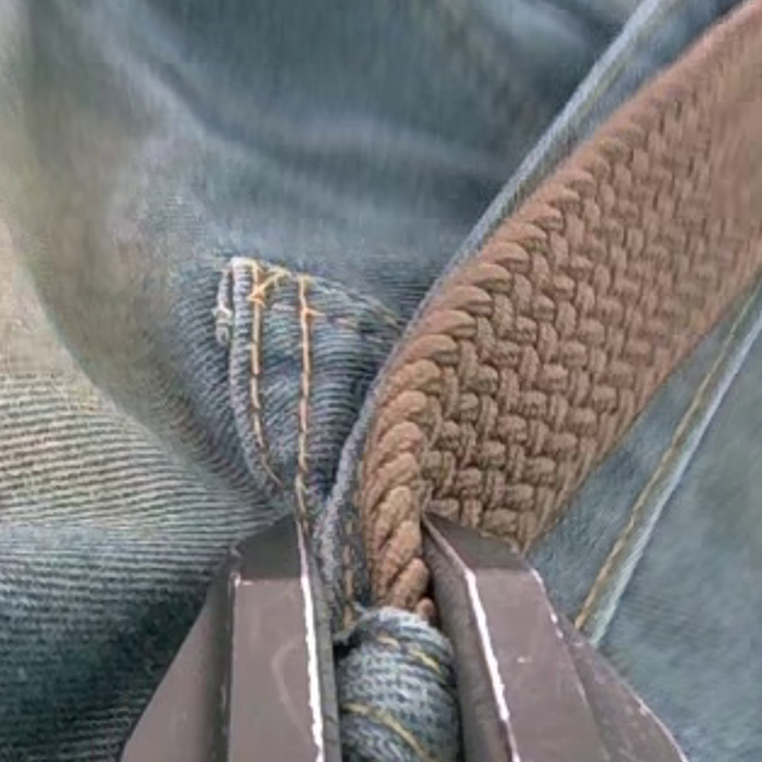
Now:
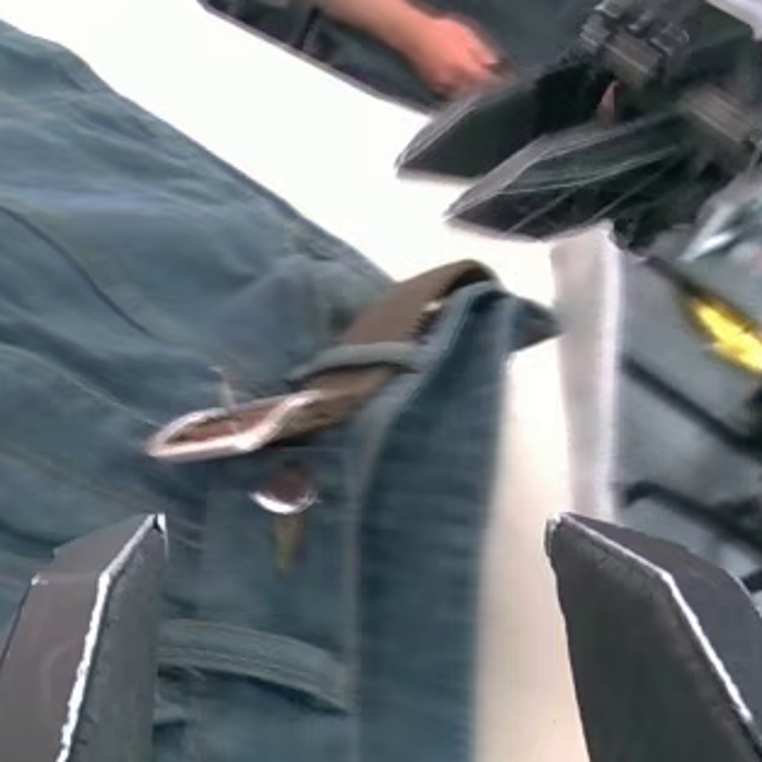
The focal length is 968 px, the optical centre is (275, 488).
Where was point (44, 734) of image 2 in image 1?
on the gripper
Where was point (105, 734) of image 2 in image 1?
on the gripper
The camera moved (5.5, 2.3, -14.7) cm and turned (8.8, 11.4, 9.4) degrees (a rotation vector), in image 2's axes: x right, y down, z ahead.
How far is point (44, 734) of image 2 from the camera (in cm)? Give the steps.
Same point in image 1: it moves with the camera, so can't triangulate
Estimated depth ~ 6.5 cm
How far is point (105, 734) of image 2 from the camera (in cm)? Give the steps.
Same point in image 1: it moves with the camera, so can't triangulate
Estimated depth ~ 7.0 cm
